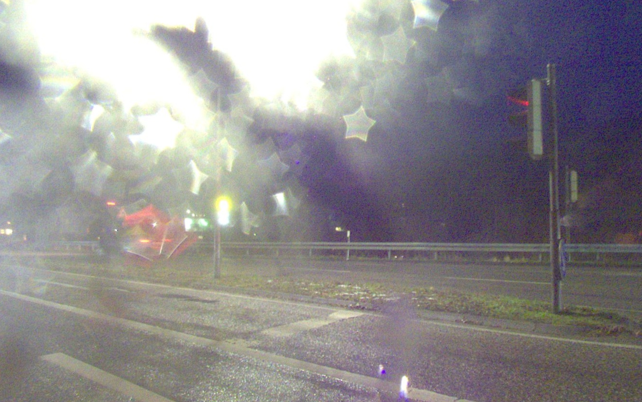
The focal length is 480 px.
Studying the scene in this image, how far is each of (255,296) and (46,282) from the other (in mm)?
6813

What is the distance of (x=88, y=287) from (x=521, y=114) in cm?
1025

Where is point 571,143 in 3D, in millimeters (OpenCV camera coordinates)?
(3643, -802, 7039)

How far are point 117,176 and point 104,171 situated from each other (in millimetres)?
876

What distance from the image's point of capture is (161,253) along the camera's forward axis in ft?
74.6

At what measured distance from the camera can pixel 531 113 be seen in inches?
291

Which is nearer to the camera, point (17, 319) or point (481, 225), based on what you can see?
point (17, 319)

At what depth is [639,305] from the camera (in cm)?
802

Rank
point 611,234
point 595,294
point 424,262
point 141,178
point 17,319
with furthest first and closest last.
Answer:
point 141,178 → point 611,234 → point 424,262 → point 595,294 → point 17,319

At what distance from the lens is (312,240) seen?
87.3ft

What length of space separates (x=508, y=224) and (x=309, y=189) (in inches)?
1301

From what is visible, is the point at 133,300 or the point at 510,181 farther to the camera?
the point at 510,181

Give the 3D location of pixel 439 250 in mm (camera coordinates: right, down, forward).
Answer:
(4854, 1964, 19658)

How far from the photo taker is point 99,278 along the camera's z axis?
45.5ft

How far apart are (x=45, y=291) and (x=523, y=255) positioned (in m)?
17.9

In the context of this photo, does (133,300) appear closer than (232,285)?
Yes

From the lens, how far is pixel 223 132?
41.1 feet

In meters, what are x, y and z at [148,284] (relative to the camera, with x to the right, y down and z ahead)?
(-4.41, 2.08, 12.14)

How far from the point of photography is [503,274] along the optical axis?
1365 centimetres

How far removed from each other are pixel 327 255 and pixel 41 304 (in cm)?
1470

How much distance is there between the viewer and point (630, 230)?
24.0 meters

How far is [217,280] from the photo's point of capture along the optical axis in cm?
1199

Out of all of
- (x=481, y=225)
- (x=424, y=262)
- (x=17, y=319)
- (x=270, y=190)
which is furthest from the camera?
(x=270, y=190)
